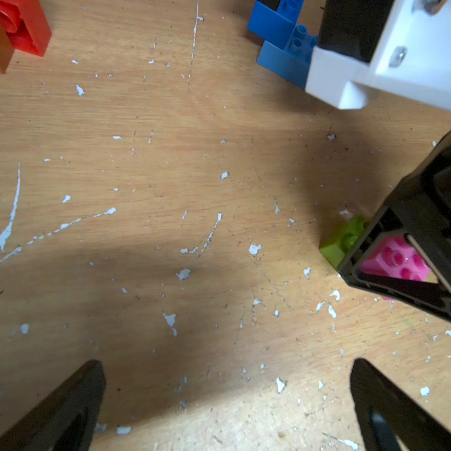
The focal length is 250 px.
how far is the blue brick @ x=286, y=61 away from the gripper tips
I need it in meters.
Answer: 0.210 m
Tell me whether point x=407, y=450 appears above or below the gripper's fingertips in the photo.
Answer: below
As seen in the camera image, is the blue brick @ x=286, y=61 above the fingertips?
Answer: yes
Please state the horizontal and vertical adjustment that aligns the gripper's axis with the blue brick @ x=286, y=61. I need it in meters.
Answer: right by 0.052 m, up by 0.108 m
